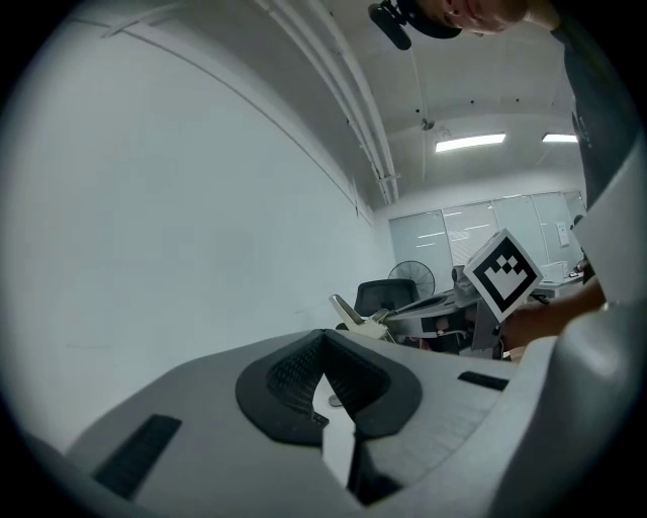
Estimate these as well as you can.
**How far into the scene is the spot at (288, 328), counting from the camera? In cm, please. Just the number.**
66.2

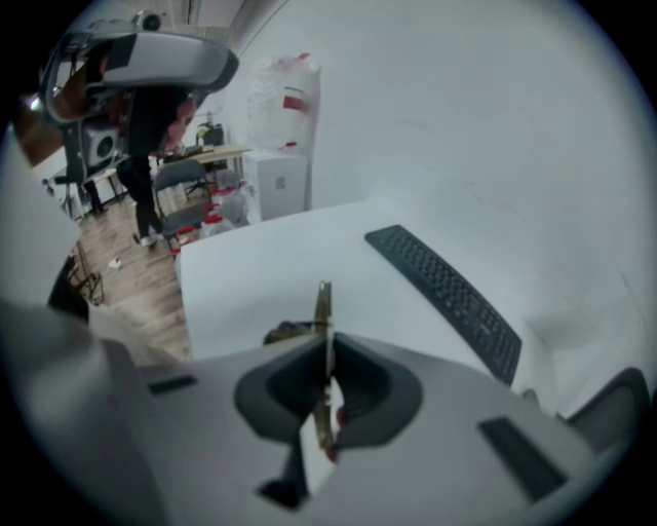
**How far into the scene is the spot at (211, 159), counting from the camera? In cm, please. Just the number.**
116.8

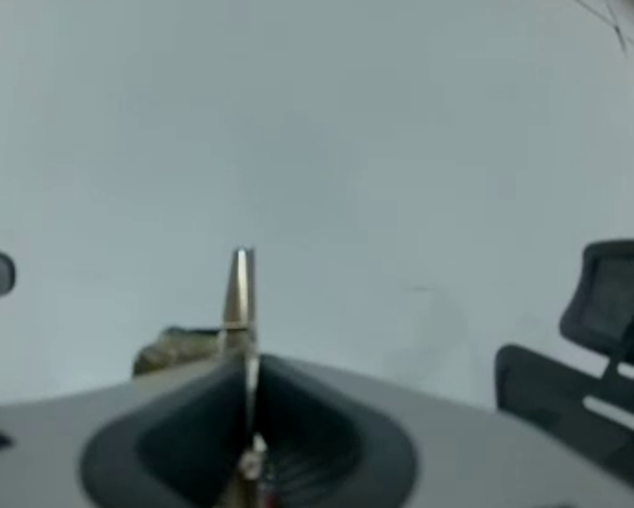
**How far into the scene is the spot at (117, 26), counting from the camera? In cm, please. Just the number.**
44.4

